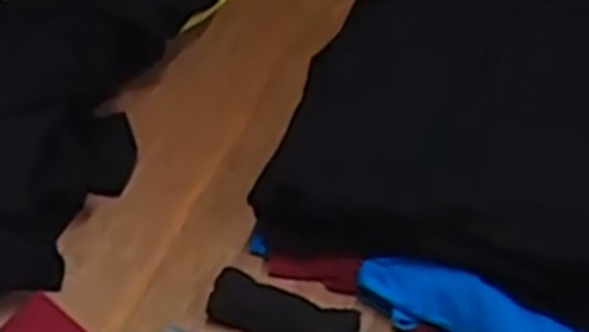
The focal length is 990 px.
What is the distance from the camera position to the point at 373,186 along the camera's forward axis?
2.629ft

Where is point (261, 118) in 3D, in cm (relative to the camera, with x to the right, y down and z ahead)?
(-3.2, -4.7, 96.0)

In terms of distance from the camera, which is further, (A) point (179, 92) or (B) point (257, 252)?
(A) point (179, 92)

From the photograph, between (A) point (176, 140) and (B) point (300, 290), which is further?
(A) point (176, 140)

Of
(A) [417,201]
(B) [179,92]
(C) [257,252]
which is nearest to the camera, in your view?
(A) [417,201]

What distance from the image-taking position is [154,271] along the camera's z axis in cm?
86.8

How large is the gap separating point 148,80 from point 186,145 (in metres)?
0.079

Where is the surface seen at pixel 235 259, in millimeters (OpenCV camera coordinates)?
(-51, 81, 868)

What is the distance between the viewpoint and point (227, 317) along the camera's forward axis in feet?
2.731

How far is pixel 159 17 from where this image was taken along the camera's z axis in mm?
995

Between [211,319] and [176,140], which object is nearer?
[211,319]

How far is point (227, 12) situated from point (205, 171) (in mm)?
226

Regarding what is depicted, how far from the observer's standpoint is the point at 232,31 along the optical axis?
1.089 meters

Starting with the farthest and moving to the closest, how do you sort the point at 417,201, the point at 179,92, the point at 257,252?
the point at 179,92, the point at 257,252, the point at 417,201

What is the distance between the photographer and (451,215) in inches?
31.28

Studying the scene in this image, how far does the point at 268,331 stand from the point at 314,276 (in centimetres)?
6.5

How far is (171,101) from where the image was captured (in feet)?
3.235

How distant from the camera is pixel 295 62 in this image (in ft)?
3.191

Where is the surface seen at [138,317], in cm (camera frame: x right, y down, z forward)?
(-13.1, 12.7, 83.5)

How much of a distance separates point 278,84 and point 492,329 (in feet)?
1.048

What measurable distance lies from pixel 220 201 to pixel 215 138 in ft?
0.305

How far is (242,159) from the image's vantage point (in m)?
0.945

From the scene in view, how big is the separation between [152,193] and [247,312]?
16.2 cm
